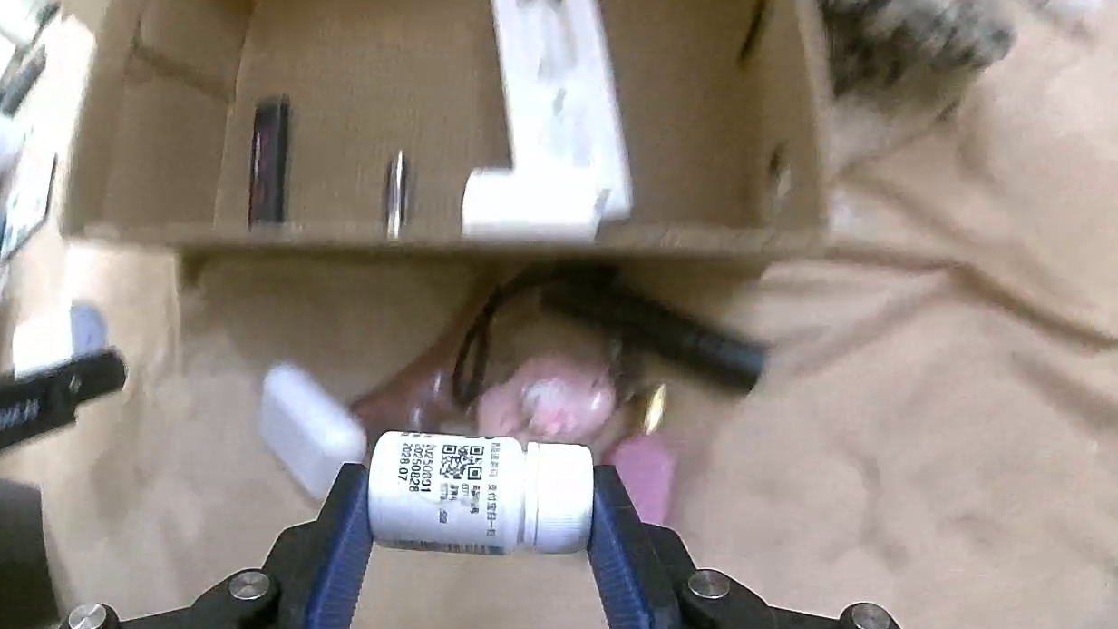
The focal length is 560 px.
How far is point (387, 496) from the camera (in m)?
0.105
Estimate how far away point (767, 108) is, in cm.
18.1
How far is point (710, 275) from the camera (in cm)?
20.5
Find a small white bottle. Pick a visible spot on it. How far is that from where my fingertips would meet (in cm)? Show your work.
Where the fingertips would meet: at (485, 493), depth: about 12.9 cm
Small white bottle: at (457, 494), depth: about 10.4 cm
Ahead = object depth - fingertip depth = 10.4 - 12.9 = -2.5 cm
Right of the fingertips: about -0.6 cm
Down from the fingertips: about -0.7 cm
Distance = sqrt(ahead^2 + right^2 + down^2) = sqrt((-2.5)^2 + (-0.6)^2 + (-0.7)^2) = 2.7 cm
